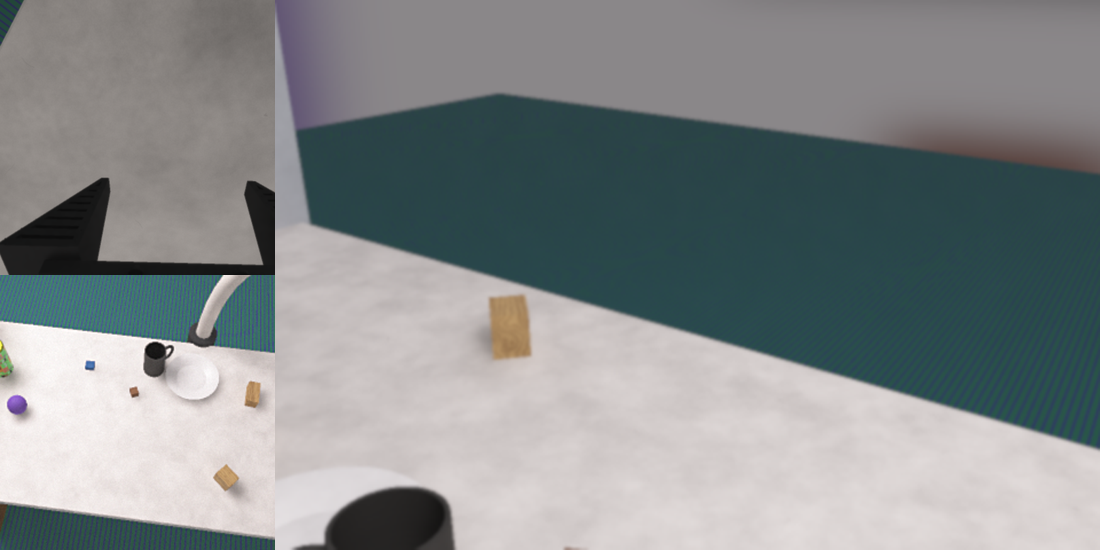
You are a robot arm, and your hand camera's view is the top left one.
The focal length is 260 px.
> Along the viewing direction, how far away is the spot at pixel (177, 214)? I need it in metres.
about 0.246 m
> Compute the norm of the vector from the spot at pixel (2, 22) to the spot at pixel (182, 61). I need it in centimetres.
about 86.6 cm
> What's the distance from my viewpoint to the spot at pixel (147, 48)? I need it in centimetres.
about 17.3 cm
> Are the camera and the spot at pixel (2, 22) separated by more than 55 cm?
yep
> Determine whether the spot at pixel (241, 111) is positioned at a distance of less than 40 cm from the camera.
yep
